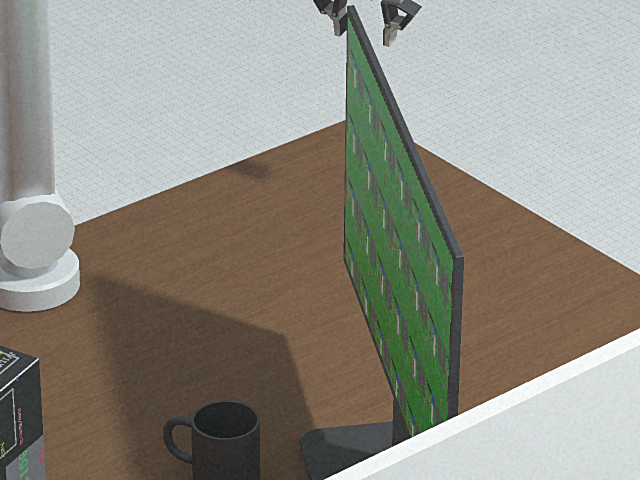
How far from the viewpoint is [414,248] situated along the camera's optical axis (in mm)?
2711

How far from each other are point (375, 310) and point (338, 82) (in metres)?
2.645

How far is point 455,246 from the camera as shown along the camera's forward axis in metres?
2.543

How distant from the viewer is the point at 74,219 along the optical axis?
510.7 centimetres

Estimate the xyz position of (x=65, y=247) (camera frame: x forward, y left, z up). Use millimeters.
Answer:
(3244, 296, -9)

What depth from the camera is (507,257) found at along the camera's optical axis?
133.05 inches

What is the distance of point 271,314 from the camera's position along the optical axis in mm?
3267

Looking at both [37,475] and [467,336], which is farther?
[467,336]

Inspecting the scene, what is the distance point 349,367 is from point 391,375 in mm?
283

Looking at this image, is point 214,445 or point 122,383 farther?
point 122,383

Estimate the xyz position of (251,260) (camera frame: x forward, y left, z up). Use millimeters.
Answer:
(3369, 83, -25)

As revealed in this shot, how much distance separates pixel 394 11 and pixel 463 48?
2438 mm

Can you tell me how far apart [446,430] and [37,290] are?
861 millimetres

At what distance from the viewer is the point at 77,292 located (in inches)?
130.11

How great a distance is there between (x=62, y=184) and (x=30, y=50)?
2108mm

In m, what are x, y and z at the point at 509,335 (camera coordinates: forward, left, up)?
(3.233, -0.219, -0.111)

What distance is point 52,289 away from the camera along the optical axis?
3256 millimetres

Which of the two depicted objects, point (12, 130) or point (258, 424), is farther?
point (12, 130)

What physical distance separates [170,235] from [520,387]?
92.6 cm

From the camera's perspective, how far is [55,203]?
10.538ft

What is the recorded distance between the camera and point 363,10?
5.841 m
